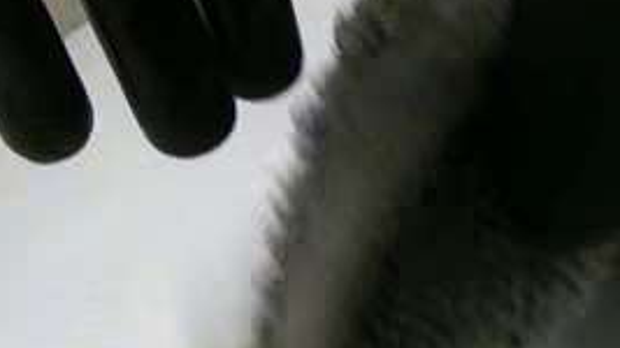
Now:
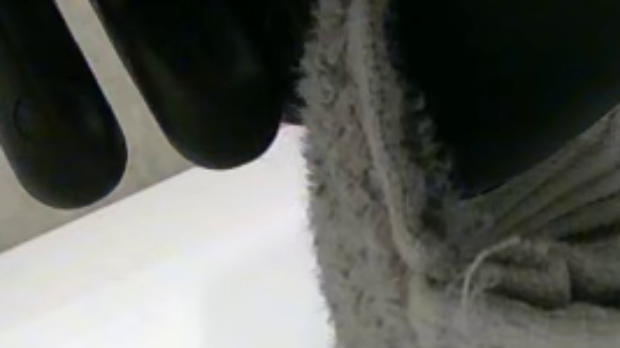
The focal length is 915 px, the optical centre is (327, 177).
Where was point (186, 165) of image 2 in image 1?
out of view
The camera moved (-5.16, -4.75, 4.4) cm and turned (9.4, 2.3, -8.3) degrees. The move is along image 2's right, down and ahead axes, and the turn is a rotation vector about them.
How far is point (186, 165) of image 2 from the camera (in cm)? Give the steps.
Match in image 1: out of view, so can't triangulate
Estimated depth: about 66.6 cm
